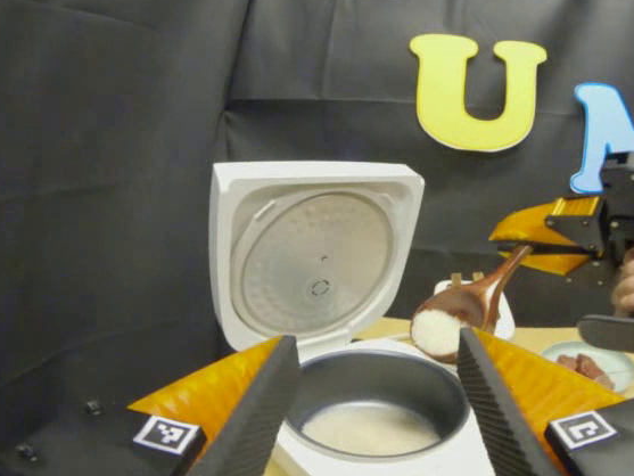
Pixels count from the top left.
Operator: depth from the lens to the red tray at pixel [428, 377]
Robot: I can't tell, because I don't see any red tray.
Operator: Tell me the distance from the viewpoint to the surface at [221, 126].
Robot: Depth: 944 mm.
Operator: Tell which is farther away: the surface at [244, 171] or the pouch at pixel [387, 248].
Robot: The camera can't see the pouch from here.
